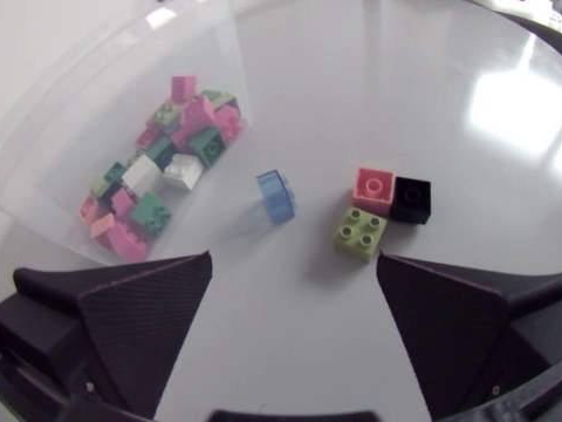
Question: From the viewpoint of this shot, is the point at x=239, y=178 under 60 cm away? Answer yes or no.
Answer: yes

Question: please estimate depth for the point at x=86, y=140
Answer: It's roughly 13.4 cm from the lens.

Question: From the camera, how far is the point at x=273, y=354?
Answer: Around 17.7 cm.

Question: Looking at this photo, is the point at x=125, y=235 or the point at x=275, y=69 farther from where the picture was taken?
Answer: The farther one is the point at x=275, y=69.

